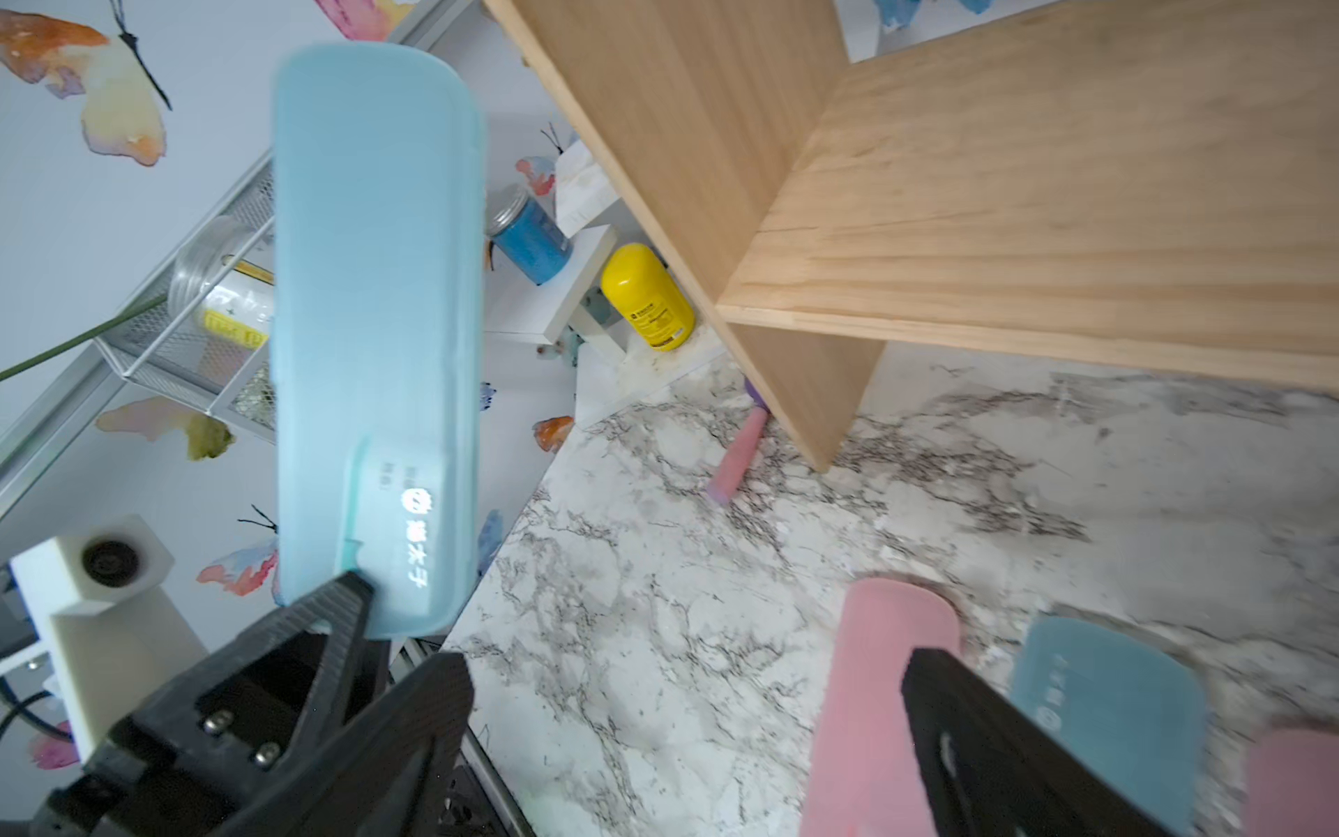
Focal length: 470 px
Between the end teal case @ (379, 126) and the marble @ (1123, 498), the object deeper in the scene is the marble.
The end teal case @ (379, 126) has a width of 7.6 centimetres.
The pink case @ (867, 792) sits 29.9 centimetres from the camera.
